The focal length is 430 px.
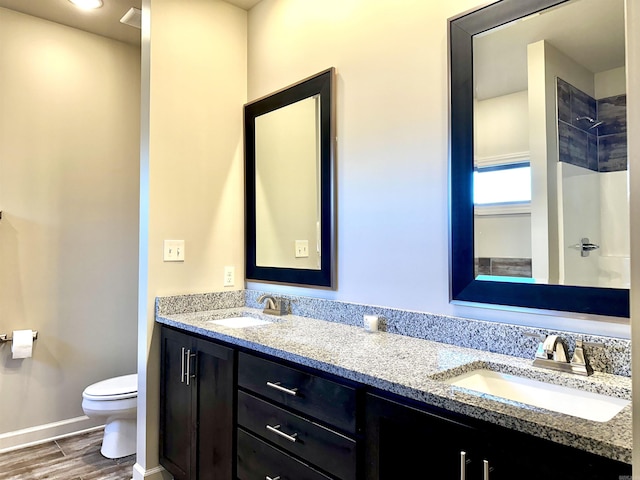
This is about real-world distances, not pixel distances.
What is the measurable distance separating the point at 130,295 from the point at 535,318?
2683mm

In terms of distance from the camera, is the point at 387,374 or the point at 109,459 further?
the point at 109,459

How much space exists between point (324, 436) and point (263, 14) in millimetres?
2307

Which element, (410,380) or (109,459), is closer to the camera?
(410,380)

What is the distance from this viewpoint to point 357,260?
197 cm

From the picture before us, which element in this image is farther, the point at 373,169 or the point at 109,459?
the point at 109,459

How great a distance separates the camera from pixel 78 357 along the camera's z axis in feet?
9.39

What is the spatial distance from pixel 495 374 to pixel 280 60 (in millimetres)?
1947

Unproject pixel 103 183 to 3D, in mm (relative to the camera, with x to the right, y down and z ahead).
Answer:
(-1508, -394, 2996)

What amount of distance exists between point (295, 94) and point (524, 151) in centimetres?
127

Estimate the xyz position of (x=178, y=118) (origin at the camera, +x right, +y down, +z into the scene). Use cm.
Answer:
(-77, -66, 234)

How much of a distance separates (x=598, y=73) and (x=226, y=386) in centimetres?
171

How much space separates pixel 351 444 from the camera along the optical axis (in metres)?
1.22

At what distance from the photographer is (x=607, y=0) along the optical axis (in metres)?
1.26

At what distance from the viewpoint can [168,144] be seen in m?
2.30

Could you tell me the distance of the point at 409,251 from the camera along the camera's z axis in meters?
1.75

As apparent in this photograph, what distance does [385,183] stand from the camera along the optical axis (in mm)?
1844

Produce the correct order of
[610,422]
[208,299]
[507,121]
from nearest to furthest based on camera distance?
[610,422], [507,121], [208,299]

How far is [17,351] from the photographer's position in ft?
8.35

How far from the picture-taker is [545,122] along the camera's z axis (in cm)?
137

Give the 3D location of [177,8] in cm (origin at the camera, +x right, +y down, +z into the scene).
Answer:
(-78, -126, 234)

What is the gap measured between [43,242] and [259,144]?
1536 millimetres

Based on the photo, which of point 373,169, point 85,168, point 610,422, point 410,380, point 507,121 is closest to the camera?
point 610,422
